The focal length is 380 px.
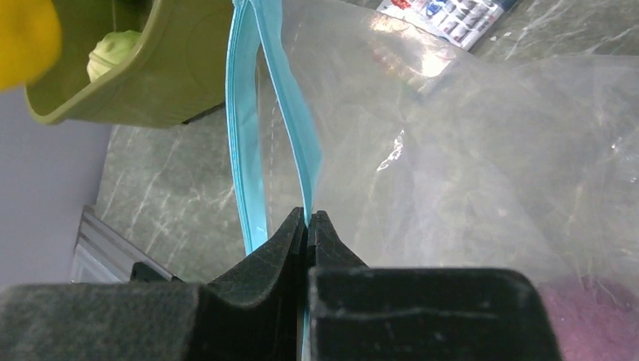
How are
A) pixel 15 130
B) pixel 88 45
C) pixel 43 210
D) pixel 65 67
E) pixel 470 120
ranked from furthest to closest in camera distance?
pixel 43 210 → pixel 15 130 → pixel 88 45 → pixel 65 67 → pixel 470 120

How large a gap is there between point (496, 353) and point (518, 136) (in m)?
0.307

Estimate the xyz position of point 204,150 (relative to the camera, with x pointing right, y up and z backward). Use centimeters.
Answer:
(-15.4, 4.1, -50.9)

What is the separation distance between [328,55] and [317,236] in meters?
0.312

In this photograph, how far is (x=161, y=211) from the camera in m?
0.557

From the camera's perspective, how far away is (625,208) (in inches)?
10.13

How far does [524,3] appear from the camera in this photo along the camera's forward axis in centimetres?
29.8

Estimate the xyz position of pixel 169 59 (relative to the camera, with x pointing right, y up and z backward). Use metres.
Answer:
(-0.132, 0.107, -0.333)

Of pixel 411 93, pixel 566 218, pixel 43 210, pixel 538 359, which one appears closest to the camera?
pixel 538 359

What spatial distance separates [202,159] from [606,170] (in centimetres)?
43.9

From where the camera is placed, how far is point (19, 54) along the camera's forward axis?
0.196 m

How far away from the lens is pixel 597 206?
0.874 ft

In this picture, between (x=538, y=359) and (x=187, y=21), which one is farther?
(x=187, y=21)

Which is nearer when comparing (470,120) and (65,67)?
(470,120)

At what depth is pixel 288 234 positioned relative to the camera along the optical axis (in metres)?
0.118

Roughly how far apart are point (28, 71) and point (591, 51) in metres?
0.367

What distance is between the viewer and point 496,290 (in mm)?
34

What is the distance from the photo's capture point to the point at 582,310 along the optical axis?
0.883ft

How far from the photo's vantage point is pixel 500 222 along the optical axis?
302 mm

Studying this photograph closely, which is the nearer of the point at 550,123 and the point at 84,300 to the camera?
the point at 84,300

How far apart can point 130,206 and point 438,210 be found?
1.604 ft

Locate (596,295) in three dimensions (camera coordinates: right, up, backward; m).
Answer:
(0.196, -0.081, -0.265)
